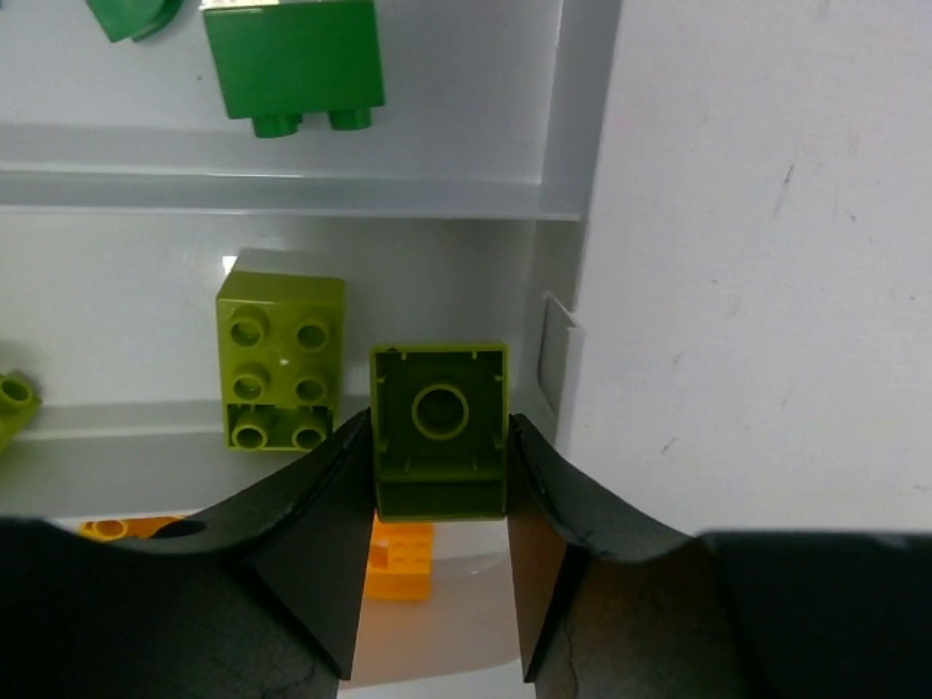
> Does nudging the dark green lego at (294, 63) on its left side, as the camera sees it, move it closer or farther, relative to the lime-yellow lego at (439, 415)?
Closer.
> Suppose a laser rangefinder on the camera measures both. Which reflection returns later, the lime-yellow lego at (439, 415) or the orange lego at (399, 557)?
The orange lego.
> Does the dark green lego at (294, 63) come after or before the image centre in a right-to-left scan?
After.
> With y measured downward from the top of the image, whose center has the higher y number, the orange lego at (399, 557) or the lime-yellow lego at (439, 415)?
The orange lego.
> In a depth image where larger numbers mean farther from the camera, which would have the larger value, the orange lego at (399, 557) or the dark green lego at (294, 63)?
The orange lego.
